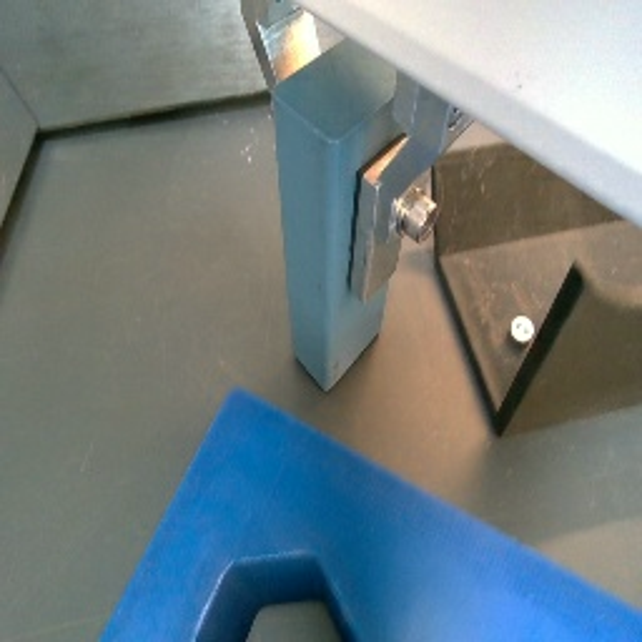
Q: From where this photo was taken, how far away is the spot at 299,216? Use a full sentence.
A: The distance from the camera to the spot at 299,216 comes out to 5.3 inches.
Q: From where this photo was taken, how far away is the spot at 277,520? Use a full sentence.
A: The distance from the camera to the spot at 277,520 comes out to 4.2 inches.
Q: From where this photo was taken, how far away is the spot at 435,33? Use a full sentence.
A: The distance from the camera to the spot at 435,33 comes out to 2.8 inches.
